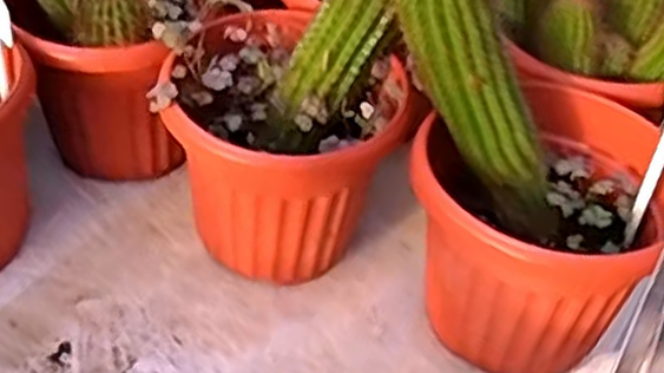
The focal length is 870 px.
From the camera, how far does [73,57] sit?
660mm

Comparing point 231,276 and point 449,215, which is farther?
point 231,276

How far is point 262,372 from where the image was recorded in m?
0.649

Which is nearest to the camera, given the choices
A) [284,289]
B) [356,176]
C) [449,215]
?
[449,215]

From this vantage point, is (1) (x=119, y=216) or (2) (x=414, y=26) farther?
(1) (x=119, y=216)

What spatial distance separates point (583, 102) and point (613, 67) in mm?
53

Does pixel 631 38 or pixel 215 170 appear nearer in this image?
pixel 215 170

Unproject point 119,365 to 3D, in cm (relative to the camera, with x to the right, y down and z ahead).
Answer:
(-16.0, 13.4, 64.6)

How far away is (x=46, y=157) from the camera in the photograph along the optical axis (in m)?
0.787

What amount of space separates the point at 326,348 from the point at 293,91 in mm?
200

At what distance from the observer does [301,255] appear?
0.688 meters

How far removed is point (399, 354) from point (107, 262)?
9.90 inches

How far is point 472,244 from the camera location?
0.560m

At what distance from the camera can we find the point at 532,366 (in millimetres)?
644

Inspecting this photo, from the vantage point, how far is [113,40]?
658 millimetres

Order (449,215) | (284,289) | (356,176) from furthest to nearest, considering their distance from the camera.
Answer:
(284,289) > (356,176) > (449,215)

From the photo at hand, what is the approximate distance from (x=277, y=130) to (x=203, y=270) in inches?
5.72

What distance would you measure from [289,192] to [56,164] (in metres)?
0.287

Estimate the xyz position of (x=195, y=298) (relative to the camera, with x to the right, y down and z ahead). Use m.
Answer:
(-0.111, 0.090, 0.699)

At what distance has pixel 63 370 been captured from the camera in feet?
2.095

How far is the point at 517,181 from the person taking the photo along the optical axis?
620 millimetres

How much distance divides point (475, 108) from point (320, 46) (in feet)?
0.431

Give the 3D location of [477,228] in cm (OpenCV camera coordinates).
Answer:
(9.0, 2.6, 54.7)
